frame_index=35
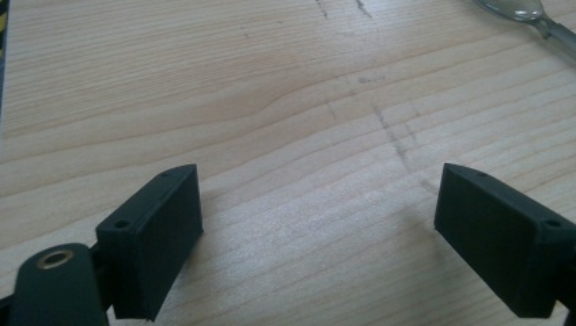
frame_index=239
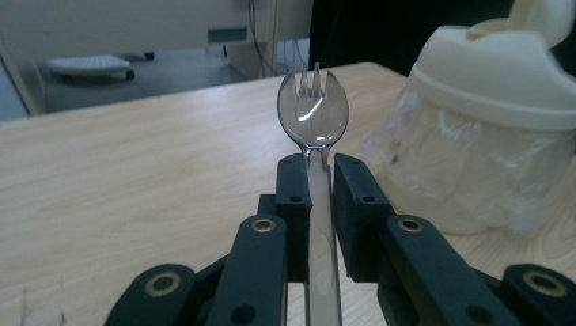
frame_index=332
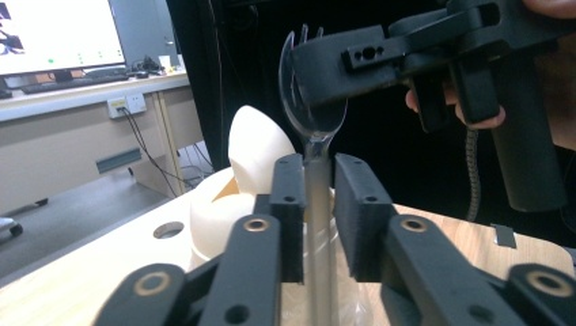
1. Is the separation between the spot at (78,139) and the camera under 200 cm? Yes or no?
Yes.
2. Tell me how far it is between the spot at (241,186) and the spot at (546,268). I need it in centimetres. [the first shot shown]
9.1 cm.
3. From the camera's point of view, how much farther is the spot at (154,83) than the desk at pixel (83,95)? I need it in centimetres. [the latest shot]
22.3 cm.
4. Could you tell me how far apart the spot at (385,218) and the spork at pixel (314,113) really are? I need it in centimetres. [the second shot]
6.2 cm.
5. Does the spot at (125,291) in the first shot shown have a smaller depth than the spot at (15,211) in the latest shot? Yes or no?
Yes.
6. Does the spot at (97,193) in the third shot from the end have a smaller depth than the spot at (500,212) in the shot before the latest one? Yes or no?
Yes.
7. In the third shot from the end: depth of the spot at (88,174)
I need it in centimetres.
11.5 cm.
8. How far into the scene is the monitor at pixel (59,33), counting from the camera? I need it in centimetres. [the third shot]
141.7 cm.
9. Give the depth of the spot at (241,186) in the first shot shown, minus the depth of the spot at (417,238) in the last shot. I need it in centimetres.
4.9 cm.
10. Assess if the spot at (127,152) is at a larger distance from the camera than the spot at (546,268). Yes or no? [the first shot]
Yes.
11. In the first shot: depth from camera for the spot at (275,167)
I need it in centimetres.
11.8 cm.
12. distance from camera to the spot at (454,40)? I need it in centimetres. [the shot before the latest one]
22.6 cm.
